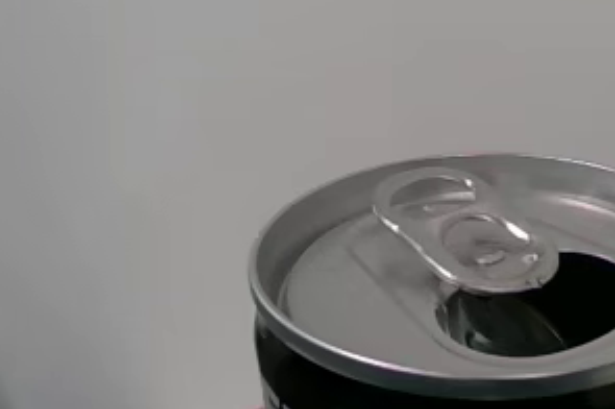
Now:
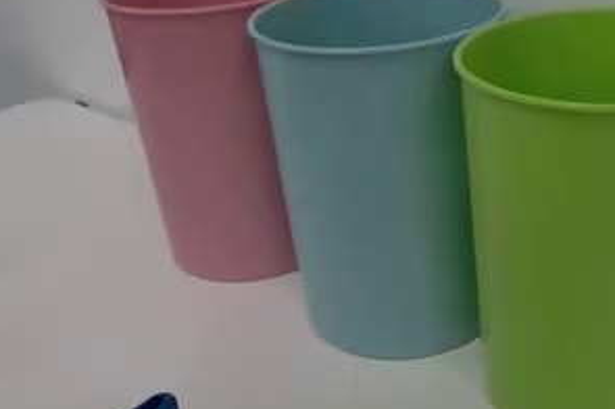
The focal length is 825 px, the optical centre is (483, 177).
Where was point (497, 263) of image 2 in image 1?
out of view
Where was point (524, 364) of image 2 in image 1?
out of view
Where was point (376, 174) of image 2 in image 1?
out of view
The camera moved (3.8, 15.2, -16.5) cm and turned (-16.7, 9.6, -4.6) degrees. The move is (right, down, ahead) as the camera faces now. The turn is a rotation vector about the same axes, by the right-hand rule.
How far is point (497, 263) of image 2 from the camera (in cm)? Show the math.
Same point in image 1: out of view, so can't triangulate
Depth: about 45.2 cm
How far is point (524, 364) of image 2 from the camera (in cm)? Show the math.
Same point in image 1: out of view, so can't triangulate
Depth: about 46.9 cm
